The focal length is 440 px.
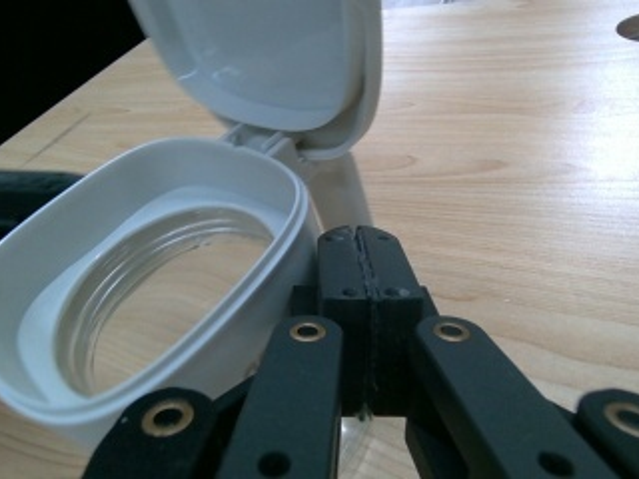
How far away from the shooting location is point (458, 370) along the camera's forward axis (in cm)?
6.3

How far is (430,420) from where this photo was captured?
0.071 m

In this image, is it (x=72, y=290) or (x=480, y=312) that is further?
(x=480, y=312)

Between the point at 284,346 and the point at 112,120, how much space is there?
41.0 centimetres

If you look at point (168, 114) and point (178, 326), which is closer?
point (178, 326)

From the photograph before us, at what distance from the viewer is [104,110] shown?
428mm

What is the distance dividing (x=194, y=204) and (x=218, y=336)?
0.062 metres

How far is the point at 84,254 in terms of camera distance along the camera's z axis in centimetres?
11.8

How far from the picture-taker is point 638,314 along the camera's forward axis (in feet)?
0.537

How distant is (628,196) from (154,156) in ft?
0.686

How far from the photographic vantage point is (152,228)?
0.428 feet

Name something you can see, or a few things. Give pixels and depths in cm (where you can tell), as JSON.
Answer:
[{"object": "lid", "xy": [266, 60]}, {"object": "collar", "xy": [24, 270], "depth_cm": 11.9}]

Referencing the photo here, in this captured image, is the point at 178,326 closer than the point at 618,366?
No

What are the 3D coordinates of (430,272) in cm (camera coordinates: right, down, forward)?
(5.1, 1.5, 20.0)

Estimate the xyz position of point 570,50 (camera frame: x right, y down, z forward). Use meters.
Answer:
(0.177, -0.134, 0.305)

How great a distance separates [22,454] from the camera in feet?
0.604

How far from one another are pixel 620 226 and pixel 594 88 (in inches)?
4.76

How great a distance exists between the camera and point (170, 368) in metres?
0.075
